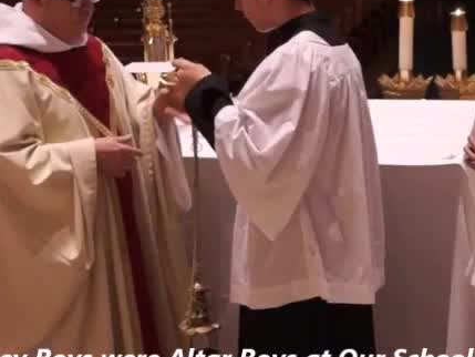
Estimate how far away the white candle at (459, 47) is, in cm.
452.0
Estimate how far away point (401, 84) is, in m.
4.68
